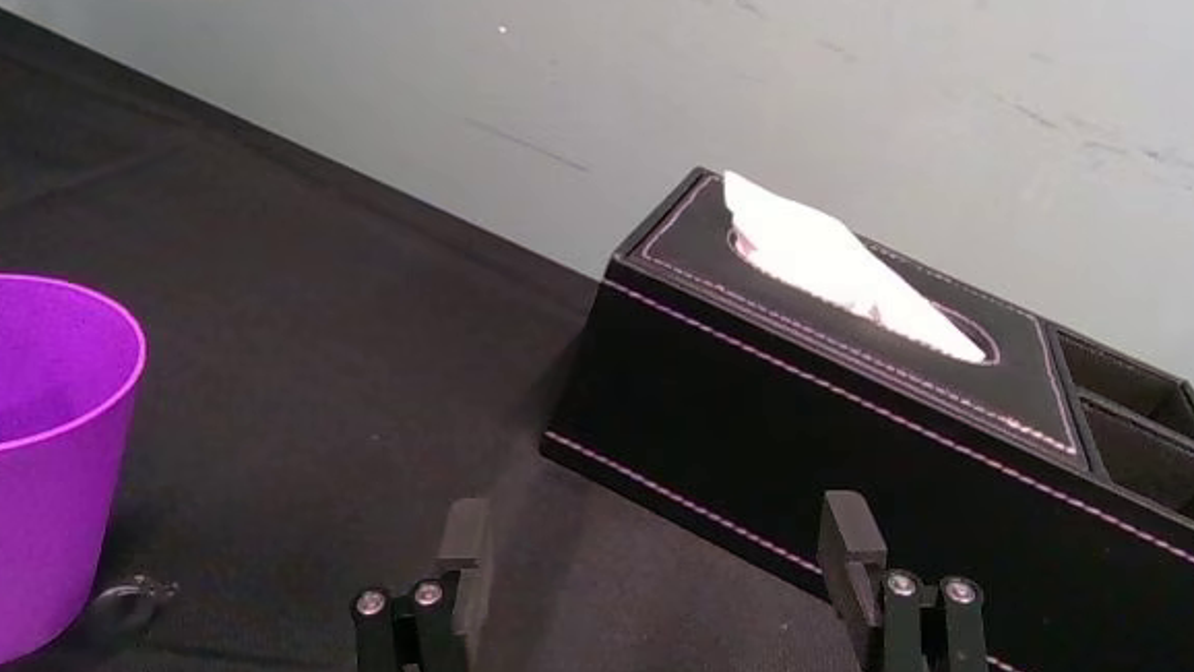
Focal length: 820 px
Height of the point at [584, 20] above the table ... 8 cm
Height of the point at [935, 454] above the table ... 8 cm
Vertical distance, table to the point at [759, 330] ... 9 cm
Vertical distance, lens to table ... 22 cm
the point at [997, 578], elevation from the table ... 5 cm
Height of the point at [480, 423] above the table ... 0 cm
